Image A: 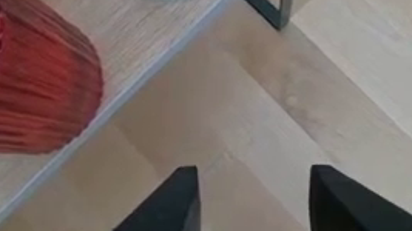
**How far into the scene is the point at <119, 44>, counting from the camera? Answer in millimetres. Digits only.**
216

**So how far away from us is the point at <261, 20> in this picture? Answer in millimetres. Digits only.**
360

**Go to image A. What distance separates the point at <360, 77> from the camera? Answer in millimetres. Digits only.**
348

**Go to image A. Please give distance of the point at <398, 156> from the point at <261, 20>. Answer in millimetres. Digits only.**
133

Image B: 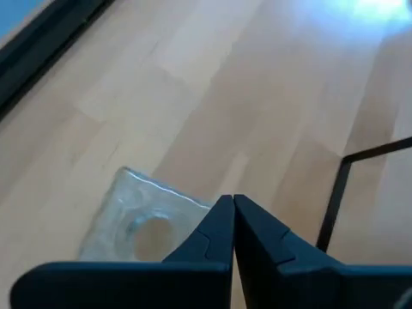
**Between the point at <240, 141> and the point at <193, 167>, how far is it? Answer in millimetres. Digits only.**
47

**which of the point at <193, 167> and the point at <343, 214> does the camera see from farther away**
point at <343, 214>

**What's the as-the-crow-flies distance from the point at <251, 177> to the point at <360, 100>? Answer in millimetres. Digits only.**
157

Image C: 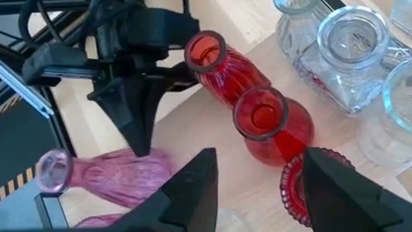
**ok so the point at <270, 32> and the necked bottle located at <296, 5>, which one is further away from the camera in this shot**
point at <270, 32>

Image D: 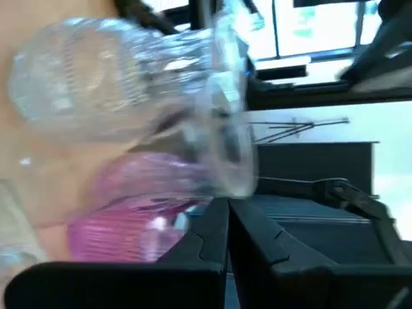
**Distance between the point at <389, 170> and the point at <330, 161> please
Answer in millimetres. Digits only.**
693

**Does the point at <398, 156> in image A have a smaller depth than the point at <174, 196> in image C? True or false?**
False.

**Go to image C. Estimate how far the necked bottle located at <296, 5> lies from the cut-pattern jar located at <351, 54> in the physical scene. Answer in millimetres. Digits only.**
60

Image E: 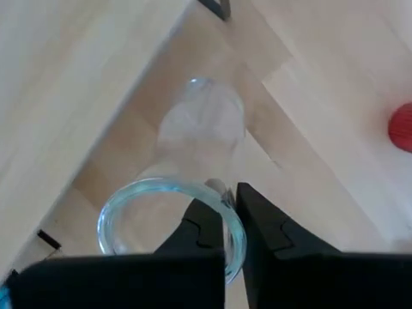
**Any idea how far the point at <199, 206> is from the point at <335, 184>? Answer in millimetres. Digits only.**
314

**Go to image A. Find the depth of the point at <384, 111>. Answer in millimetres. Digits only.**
344

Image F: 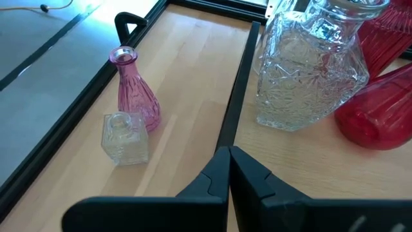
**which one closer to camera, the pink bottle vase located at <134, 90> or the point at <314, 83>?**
point at <314, 83>

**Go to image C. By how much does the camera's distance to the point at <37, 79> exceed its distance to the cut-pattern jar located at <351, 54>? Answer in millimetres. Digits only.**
69

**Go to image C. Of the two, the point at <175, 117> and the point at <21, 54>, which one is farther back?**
point at <21, 54>

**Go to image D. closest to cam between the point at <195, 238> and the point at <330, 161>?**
point at <195, 238>

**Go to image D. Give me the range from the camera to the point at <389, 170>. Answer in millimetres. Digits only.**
2868

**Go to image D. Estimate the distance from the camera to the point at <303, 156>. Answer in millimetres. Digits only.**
2794

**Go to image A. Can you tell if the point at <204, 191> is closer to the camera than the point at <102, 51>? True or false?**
False.

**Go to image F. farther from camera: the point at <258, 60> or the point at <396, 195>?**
point at <258, 60>

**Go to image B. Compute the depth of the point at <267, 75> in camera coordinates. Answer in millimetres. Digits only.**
254

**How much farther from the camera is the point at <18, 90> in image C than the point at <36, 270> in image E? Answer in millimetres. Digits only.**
607

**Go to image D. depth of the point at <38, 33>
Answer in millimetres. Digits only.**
177

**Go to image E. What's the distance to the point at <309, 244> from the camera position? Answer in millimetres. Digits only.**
63

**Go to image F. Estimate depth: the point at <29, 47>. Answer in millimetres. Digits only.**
1616

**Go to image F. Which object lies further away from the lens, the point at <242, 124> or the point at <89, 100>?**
point at <89, 100>

